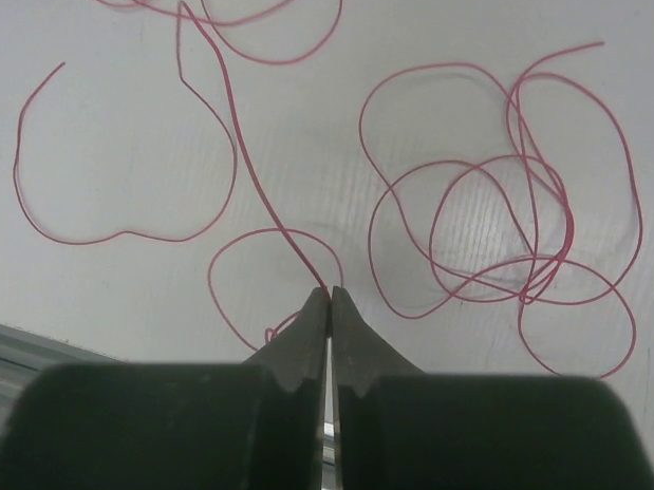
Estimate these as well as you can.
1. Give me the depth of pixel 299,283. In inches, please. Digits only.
9.2
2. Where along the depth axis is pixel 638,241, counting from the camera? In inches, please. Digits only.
7.6
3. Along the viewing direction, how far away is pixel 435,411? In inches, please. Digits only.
1.2
